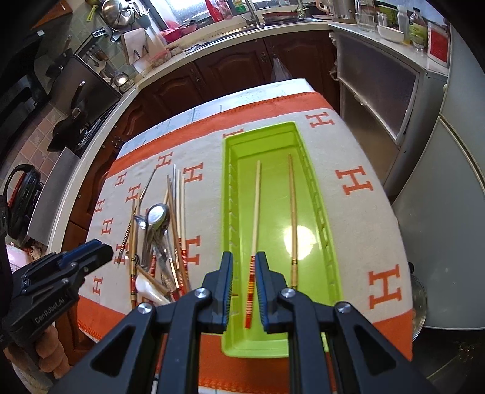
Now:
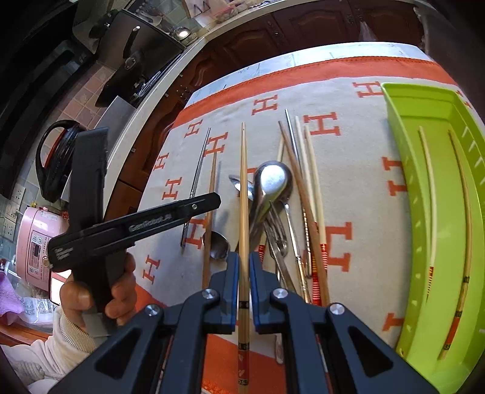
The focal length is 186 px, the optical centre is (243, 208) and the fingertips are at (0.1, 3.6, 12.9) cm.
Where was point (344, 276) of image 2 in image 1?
[196, 268]
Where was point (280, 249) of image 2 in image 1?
[162, 256]
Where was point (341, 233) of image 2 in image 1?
[194, 243]
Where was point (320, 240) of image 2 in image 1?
[182, 248]
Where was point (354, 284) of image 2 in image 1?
[203, 272]
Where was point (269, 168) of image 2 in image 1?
[155, 208]
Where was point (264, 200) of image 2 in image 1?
[151, 228]
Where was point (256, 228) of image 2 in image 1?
[149, 246]
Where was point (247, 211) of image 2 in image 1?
[144, 236]
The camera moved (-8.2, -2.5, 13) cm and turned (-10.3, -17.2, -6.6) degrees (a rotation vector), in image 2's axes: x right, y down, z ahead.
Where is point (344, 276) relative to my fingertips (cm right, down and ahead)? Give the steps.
Same point in image 1: (196, 268)
Lens distortion: too large to triangulate
Estimated depth ≈ 13.6 cm
Right of the camera ≈ 8.8 cm
Down from the camera ≈ 5.9 cm
From the fingertips = (right, down, depth) − fingertips = (8.8, 5.9, 13.6) − (0.1, 3.6, 12.9) = (8.7, 2.3, 0.7) cm
Would the fingertips close on that exact spot? no
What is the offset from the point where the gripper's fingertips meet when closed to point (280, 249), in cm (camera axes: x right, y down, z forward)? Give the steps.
Same point in image 1: (162, 256)
Lens distortion: too large to triangulate
Estimated depth ≈ 17.7 cm
Right of the camera = (x − centre x) × depth ÷ focal length = (280 − 243) × 17.7 ÷ 186 = 3.5 cm
Down from the camera = (y − centre y) × depth ÷ focal length = (249 − 208) × 17.7 ÷ 186 = 3.9 cm
From the fingertips = (right, down, depth) − fingertips = (3.5, 3.9, 17.7) − (0.1, 3.6, 12.9) = (3.4, 0.3, 4.8) cm
Would the fingertips close on that exact spot? no
